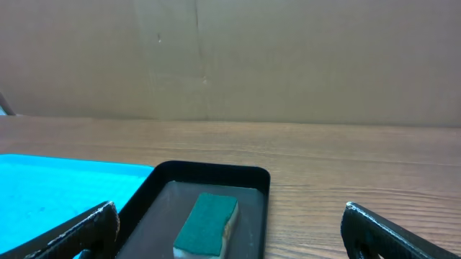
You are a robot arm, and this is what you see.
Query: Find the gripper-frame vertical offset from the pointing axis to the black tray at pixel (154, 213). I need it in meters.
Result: Move the gripper 0.186 m down.
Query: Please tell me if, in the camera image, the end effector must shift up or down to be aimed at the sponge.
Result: Go down to aim at the sponge.
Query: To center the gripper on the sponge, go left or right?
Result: I'm going with left.
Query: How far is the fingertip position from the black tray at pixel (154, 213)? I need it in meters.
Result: I estimate 0.287 m.
